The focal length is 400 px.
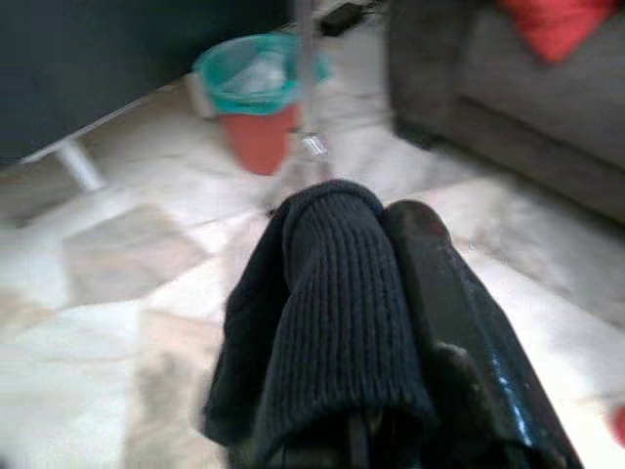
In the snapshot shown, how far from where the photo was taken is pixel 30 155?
79.4 cm

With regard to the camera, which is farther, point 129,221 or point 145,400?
point 129,221

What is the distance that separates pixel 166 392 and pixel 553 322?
2.514 feet

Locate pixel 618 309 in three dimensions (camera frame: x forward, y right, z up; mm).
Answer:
(799, 625, -164)

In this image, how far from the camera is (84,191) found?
1013 millimetres

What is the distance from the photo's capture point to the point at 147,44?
32.99 inches

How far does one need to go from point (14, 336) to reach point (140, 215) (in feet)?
1.17

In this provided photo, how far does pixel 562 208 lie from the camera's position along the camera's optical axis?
3.051 feet

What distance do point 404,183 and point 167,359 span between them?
2.202 ft

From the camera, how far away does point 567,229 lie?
89.9 centimetres

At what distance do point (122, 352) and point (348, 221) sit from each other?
0.83 m

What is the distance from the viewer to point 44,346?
787mm

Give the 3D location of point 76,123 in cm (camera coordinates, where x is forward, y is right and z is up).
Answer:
(82.5, -50.1, 22.4)

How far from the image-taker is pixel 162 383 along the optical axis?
726mm

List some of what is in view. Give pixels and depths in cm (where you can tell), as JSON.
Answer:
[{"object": "black sock", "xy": [328, 321]}, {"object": "marble floor", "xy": [126, 244], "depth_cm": 90.7}, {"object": "teal-lined red bin", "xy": [258, 99], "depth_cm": 81.5}]

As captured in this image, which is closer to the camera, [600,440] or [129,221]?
[600,440]

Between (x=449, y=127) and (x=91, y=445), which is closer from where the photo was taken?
(x=91, y=445)

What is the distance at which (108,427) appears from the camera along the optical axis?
68.3 centimetres
